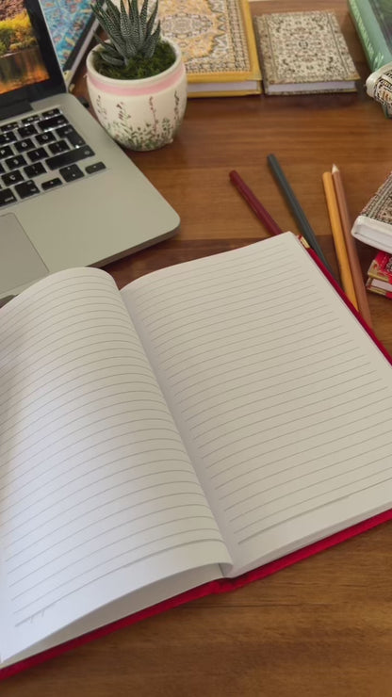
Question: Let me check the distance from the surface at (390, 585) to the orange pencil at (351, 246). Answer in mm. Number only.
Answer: 269

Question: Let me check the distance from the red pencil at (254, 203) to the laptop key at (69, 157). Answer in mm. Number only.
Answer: 164

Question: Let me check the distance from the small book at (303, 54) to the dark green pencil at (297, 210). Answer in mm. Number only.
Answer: 203

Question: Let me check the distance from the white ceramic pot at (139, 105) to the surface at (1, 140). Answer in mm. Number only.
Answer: 125

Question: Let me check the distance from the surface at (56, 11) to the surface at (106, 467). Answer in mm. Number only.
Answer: 534

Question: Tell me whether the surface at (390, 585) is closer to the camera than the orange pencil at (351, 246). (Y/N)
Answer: Y

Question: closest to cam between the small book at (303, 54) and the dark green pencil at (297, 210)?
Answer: dark green pencil

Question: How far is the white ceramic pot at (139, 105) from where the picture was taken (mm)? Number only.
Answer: 771

